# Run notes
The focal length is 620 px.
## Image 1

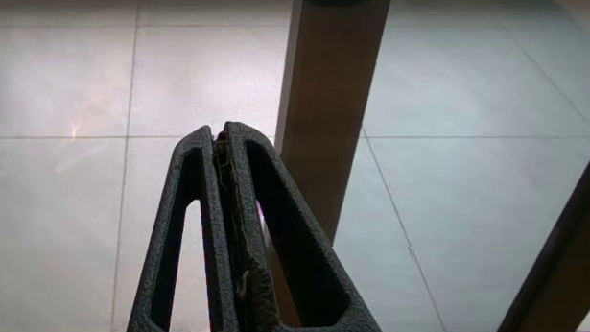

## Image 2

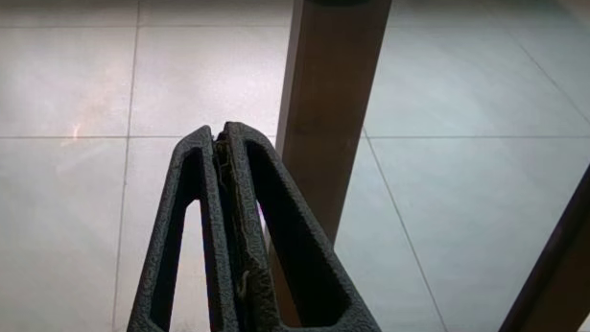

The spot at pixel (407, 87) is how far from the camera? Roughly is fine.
63 centimeters
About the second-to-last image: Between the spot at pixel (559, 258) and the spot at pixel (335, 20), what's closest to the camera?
the spot at pixel (335, 20)
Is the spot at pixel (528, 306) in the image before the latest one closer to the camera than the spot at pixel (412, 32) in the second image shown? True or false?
false
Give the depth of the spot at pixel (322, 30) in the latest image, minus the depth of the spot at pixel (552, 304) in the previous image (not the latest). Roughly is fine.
-23 centimeters
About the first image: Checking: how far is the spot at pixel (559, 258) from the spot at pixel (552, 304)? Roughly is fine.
8 centimeters
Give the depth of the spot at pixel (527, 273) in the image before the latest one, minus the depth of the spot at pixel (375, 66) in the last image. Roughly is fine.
22 centimeters
